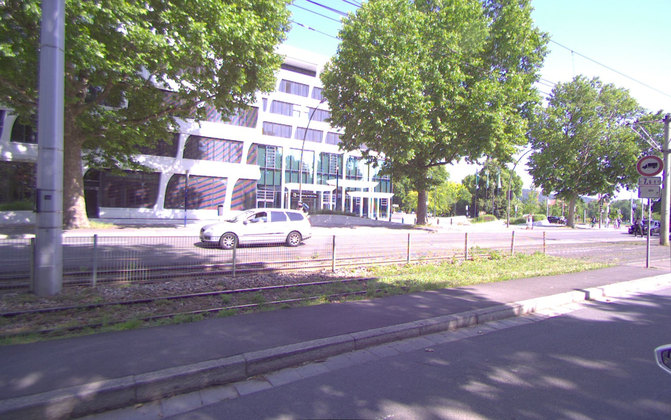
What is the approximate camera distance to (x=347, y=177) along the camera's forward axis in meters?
51.2

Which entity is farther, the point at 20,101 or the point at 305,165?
the point at 305,165

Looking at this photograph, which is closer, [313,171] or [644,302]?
[644,302]

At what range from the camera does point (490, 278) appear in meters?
7.57

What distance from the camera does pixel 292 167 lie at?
57210mm

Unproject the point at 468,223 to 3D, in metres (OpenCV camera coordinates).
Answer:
(14.52, 1.12, 38.20)

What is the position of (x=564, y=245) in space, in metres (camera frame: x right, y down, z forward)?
(11.00, 1.53, 16.73)

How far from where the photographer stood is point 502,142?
2464 cm

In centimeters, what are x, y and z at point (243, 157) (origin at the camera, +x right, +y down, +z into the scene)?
(-932, -521, 3390)

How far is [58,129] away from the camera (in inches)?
230

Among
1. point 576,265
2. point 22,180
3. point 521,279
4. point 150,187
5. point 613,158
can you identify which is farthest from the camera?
point 613,158

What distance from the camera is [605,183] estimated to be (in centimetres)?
4174

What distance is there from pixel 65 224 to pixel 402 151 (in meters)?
20.0

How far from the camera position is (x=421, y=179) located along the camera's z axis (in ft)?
102

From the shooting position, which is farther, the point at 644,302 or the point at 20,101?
the point at 20,101

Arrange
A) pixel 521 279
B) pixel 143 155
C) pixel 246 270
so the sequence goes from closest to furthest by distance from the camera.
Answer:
pixel 521 279, pixel 246 270, pixel 143 155

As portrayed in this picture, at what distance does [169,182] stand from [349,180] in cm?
2768

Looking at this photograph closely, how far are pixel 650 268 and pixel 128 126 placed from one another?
2149 cm

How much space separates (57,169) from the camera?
19.1 feet

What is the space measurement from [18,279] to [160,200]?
981 inches

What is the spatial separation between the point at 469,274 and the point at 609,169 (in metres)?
46.1

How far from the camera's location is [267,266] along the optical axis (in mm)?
8914

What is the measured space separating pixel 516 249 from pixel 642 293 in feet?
23.7
